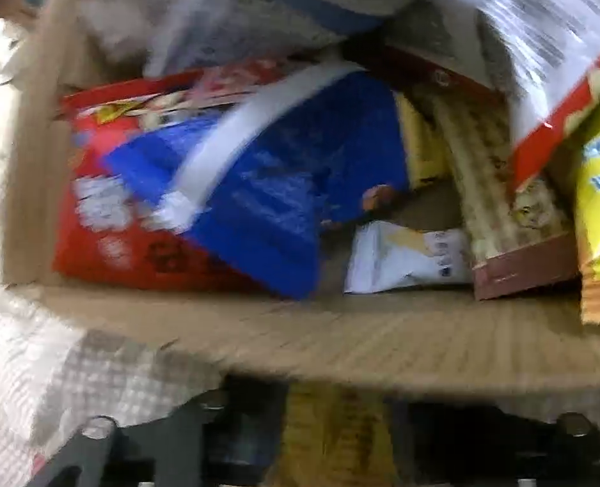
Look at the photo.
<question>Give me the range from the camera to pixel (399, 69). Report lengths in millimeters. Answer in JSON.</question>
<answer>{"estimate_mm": 127}</answer>
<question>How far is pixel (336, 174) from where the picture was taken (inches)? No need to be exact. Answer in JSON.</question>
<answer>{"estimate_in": 5}</answer>
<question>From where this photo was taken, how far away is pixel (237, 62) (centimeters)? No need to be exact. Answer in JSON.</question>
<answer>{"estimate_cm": 12}</answer>
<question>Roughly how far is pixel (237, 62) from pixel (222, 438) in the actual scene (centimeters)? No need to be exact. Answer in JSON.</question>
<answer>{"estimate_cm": 11}</answer>
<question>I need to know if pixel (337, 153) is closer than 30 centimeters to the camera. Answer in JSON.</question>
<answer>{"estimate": true}</answer>
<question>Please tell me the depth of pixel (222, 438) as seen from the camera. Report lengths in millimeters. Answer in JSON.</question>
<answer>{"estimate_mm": 74}</answer>
